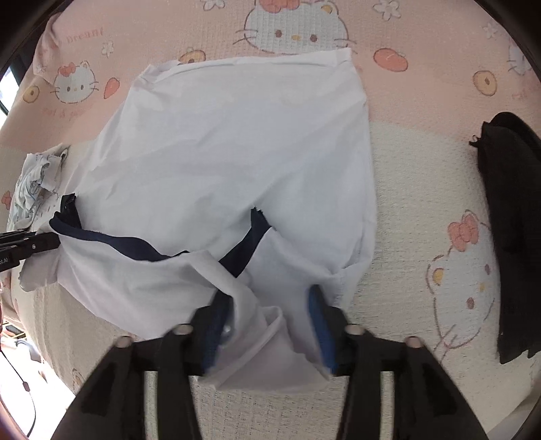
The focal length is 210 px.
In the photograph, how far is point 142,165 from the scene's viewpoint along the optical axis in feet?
0.677

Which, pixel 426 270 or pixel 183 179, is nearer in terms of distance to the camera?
pixel 426 270

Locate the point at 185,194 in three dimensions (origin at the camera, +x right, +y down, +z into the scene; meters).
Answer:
(-0.080, -0.037, 0.181)

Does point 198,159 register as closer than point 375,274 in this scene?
No

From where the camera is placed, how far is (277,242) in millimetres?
142

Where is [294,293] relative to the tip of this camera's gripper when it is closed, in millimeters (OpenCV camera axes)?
(15, 4, 4)

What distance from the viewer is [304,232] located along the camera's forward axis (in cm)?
15.5

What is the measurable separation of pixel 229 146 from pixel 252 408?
23.6 cm

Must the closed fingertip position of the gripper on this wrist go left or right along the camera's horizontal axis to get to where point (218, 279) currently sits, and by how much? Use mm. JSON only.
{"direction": "left", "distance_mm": 29}

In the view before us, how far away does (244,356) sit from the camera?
0.106 metres

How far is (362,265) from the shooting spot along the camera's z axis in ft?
0.458

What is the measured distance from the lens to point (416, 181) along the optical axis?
0.529 ft

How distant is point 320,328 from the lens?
8.4cm

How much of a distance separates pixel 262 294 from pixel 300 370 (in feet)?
0.195

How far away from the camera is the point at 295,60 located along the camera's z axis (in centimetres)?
25.0

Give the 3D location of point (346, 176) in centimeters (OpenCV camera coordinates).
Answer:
(6.6, -4.9, 16.7)

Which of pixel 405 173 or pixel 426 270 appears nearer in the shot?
pixel 426 270

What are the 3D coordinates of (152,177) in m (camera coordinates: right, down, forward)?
(-0.130, -0.061, 0.196)

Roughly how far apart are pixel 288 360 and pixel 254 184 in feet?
0.453

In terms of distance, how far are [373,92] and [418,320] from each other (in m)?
0.278

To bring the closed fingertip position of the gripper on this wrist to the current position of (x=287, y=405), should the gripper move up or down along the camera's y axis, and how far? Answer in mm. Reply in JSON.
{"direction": "down", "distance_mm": 91}

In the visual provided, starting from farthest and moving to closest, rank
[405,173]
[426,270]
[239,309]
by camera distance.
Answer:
1. [405,173]
2. [426,270]
3. [239,309]

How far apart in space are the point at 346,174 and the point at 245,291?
12.9 cm

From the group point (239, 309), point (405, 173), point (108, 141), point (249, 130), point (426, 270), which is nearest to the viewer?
point (239, 309)

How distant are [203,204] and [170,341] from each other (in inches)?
4.97

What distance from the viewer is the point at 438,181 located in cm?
15.8

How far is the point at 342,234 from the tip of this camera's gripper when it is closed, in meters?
0.067
